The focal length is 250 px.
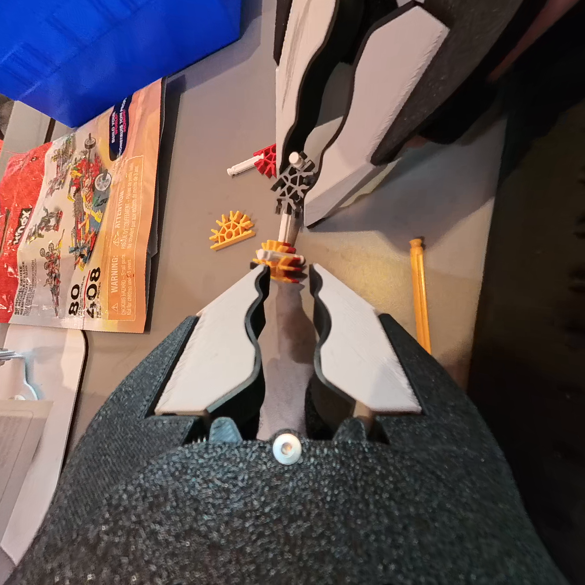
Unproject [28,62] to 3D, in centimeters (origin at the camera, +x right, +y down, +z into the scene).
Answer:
(-24.9, -21.7, 23.2)

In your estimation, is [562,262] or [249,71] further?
[249,71]

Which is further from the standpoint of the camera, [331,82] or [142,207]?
[142,207]

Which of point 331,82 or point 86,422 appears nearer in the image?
point 331,82

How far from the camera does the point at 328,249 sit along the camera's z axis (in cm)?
15.7

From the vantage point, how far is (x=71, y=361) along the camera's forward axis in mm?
244

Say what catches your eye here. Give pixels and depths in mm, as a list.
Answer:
- white rod [286, 228]: 154 mm
- long orange rod [419, 291]: 128 mm
- grey table [205, 126]: 219 mm
- grey snowflake connector [291, 186]: 146 mm
- printed toy packet [79, 221]: 271 mm
- loose yellow half-round connector [232, 229]: 184 mm

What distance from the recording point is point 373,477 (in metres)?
0.047

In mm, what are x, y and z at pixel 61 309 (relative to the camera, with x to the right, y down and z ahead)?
(-246, 18, 261)

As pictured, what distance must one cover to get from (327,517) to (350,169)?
0.381 feet

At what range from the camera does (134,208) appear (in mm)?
218

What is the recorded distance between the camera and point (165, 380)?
7.0cm

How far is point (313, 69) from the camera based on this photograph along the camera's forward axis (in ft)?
0.353

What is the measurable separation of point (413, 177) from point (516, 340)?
0.098m

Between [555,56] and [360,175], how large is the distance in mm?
100

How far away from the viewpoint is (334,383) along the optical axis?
69mm

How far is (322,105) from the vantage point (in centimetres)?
13.5

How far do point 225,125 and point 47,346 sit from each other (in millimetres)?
293
